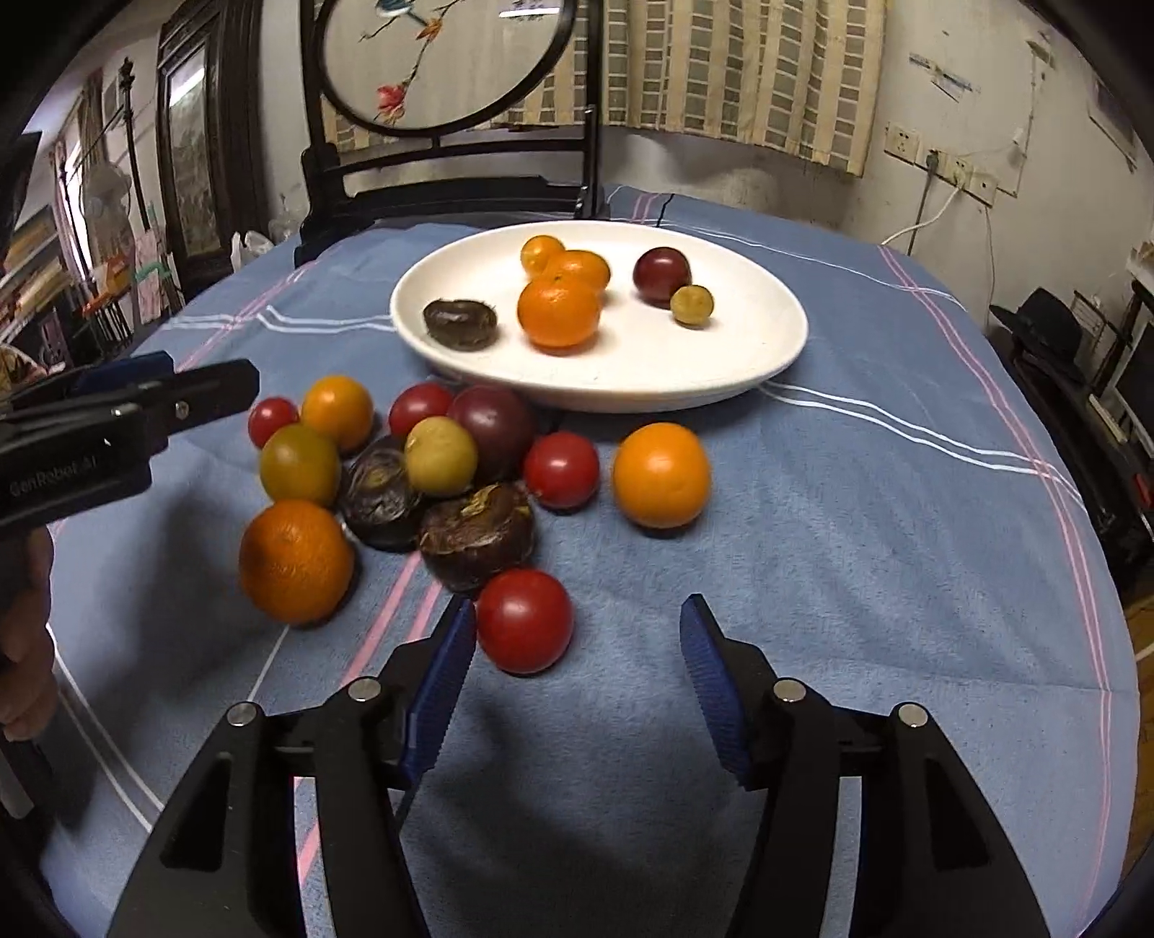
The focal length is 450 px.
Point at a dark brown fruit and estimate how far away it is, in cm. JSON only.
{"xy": [478, 535], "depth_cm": 13.4}
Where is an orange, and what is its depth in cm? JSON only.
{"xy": [294, 548], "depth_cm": 12.3}
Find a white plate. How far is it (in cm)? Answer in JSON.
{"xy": [642, 363], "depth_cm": 23.1}
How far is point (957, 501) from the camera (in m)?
0.169
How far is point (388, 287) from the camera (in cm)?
32.2
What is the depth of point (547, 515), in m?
0.168
